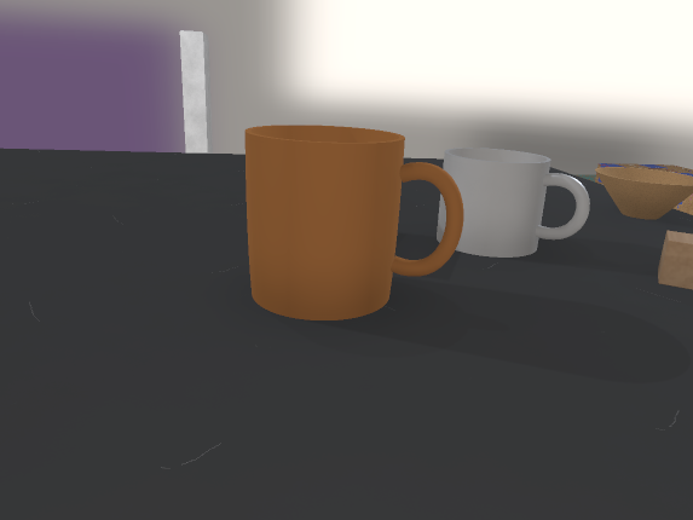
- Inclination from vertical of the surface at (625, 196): 39 deg
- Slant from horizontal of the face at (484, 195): 90 deg
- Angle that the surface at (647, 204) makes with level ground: 51 deg
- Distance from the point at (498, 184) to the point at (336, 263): 17.9 cm
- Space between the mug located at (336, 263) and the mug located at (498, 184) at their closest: 9.9 cm
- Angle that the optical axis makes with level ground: 19 deg
